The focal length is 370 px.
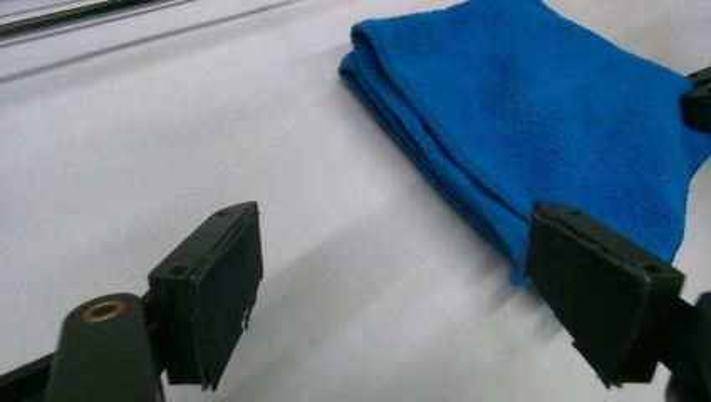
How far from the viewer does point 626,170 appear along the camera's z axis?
170mm

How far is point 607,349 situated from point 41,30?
0.782ft

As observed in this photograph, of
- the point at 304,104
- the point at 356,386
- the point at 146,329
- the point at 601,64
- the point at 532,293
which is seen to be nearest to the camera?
the point at 146,329

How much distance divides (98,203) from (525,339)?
0.548 ft

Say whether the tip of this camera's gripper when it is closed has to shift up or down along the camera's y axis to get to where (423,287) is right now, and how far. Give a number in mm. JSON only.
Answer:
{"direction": "down", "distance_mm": 26}

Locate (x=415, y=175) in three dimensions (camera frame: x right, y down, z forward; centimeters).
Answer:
(2.7, -1.2, 16.4)

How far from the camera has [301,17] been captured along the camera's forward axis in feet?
0.66

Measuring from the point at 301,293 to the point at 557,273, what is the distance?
83mm

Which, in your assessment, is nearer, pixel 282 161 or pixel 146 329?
pixel 146 329

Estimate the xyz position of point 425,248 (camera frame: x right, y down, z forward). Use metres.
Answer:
(0.028, 0.019, 0.148)

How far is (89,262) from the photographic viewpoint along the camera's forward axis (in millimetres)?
122

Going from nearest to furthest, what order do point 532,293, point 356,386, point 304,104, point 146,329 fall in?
point 146,329
point 356,386
point 532,293
point 304,104

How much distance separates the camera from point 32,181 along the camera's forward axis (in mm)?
132

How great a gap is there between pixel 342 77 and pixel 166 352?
15.0cm

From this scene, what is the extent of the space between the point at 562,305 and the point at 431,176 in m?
0.09

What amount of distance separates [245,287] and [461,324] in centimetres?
8.6

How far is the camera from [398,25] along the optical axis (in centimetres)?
17.9

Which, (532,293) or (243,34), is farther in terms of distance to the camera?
(243,34)

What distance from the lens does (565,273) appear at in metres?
0.08

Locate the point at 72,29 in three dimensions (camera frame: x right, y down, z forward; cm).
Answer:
(-13.2, -8.0, 16.8)

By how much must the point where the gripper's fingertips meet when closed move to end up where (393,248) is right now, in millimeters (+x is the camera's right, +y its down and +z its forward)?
(5, 11, 32)

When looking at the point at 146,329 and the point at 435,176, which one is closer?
the point at 146,329

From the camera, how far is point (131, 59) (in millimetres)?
166

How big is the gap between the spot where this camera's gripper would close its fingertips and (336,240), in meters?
0.04

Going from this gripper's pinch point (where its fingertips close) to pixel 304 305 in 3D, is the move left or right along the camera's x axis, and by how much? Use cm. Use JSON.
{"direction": "left", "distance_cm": 2.8}

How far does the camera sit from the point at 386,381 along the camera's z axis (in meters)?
0.12

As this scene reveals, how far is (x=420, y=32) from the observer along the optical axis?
185mm
